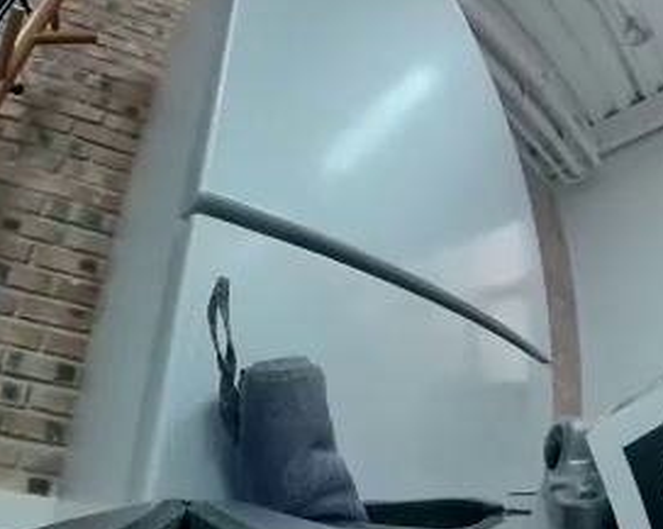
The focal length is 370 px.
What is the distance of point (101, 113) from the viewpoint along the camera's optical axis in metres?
0.787

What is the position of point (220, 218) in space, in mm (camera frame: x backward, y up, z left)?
(-193, 26, 57)

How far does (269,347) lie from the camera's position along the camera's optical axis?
18.7cm

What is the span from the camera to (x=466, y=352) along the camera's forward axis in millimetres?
312

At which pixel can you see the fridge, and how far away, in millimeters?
(366,264), 251 millimeters

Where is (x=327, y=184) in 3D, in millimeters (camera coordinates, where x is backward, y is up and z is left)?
(-254, 53, 1)

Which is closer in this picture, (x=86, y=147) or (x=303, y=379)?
(x=303, y=379)

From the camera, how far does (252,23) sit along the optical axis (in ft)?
0.894

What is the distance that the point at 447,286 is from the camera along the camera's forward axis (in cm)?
31.1

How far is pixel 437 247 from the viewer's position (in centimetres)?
32.1

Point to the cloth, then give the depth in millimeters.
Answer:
(293,435), 143 millimeters

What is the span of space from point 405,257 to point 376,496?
161 mm

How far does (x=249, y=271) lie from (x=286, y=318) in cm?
3.2

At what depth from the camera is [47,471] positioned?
0.472m

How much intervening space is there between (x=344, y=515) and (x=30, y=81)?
107.6cm

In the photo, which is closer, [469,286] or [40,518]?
[469,286]

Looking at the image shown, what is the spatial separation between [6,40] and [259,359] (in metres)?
0.463

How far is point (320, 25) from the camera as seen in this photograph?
1.114 ft

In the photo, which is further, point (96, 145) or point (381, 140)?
point (96, 145)
